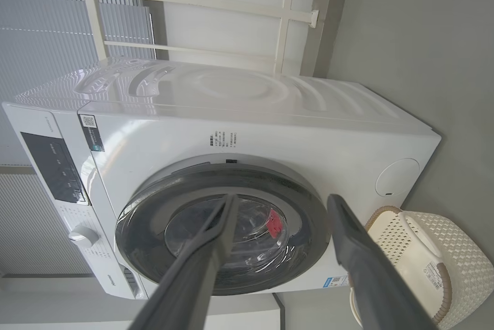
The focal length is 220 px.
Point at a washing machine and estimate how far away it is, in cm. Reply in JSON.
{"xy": [156, 135], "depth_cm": 38.1}
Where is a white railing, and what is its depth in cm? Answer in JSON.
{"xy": [282, 12], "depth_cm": 107.8}
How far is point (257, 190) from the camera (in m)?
0.432
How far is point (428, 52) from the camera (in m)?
0.531
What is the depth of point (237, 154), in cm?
42.8
